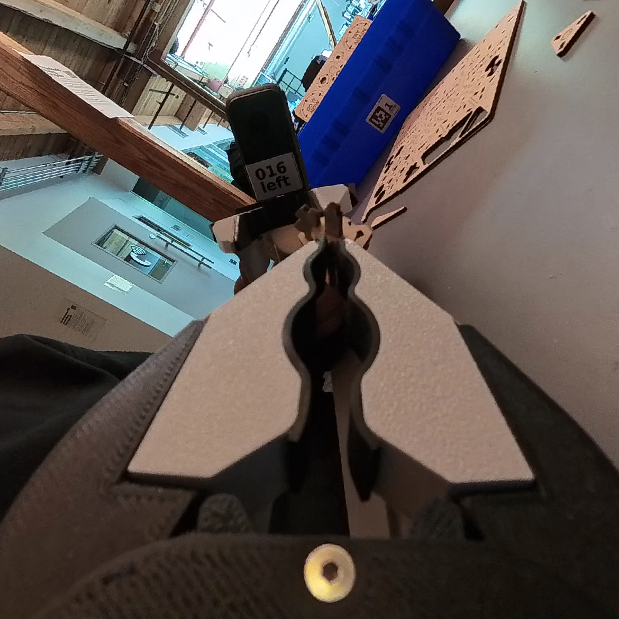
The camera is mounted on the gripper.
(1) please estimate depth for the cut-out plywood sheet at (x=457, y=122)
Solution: 34.1 cm
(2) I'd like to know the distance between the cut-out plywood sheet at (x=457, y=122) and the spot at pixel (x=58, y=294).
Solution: 433.9 cm
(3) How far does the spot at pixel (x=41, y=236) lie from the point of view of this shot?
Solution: 423.1 cm
